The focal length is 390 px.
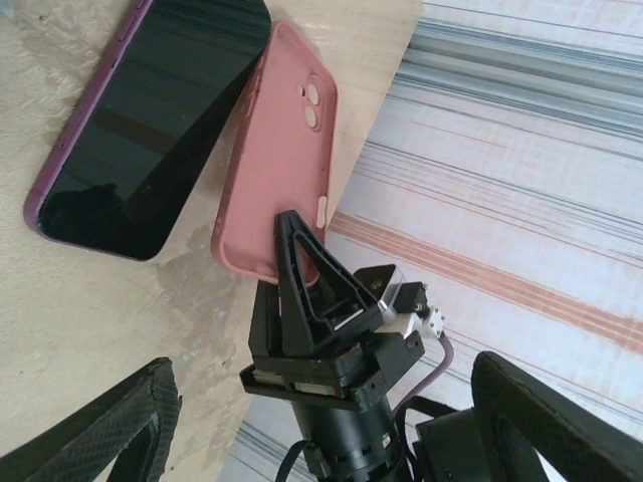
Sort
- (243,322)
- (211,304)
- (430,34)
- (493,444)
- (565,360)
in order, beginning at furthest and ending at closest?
1. (430,34)
2. (565,360)
3. (243,322)
4. (211,304)
5. (493,444)

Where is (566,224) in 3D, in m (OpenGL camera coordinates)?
(0.289, 0.016, -0.451)

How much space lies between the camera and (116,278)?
19.4cm

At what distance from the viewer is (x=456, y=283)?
0.47 metres

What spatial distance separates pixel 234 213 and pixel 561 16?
42.2cm

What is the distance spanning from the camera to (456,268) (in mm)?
473

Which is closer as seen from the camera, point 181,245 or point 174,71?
point 174,71

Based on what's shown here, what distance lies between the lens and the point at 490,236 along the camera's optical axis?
1.541 ft

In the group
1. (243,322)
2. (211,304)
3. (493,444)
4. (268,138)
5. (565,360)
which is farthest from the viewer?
(565,360)

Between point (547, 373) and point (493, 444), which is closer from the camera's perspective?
point (493, 444)

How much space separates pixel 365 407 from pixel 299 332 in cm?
4.9

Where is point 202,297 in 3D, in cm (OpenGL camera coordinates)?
(-7.9, -4.1, -27.0)

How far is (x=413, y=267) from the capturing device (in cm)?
48.7

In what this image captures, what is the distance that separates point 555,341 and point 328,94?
1.214 feet

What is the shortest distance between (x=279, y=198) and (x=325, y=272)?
0.173 feet

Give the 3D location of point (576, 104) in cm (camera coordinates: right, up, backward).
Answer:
(31.1, 16.0, -46.5)

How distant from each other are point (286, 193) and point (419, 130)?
0.34 metres

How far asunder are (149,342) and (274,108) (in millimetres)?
159

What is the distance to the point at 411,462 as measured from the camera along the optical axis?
24.3 centimetres

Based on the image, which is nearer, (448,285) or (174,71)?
(174,71)

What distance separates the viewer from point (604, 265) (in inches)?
17.03

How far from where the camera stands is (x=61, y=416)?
0.636 ft

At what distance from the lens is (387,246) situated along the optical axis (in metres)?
0.50
